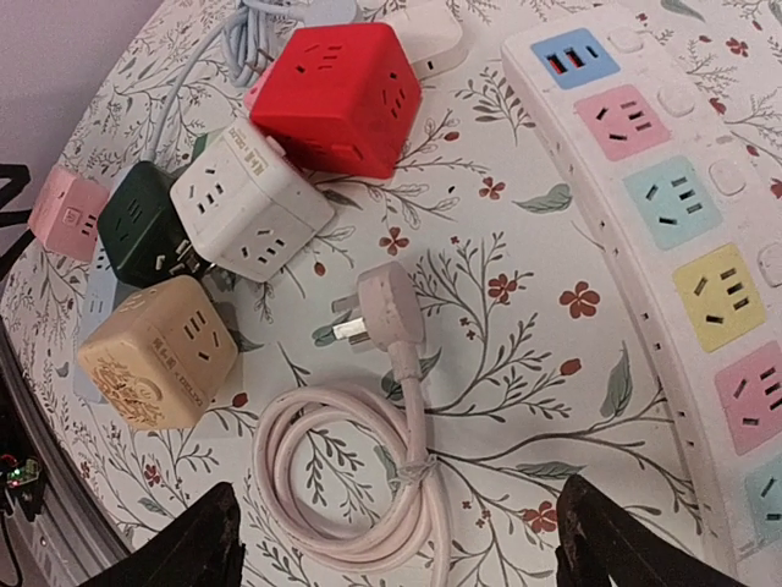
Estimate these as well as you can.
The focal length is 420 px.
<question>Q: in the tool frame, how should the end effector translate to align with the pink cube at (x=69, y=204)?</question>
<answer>Go 24.5 cm left and 4.4 cm up.</answer>
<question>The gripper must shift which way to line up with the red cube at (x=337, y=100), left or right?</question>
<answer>Pretty sure it's left.</answer>
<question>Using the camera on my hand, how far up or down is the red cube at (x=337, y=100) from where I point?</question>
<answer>It's 9.2 cm up.</answer>
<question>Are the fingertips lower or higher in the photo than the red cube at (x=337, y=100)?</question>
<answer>The fingertips are lower in the photo.</answer>
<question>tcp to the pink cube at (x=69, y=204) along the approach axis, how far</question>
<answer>It's 18.9 cm.</answer>
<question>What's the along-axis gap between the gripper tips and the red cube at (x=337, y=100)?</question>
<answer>Estimated 12.0 cm.</answer>
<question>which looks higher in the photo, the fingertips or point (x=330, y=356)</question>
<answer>In the photo, point (x=330, y=356) appears higher than the fingertips.</answer>
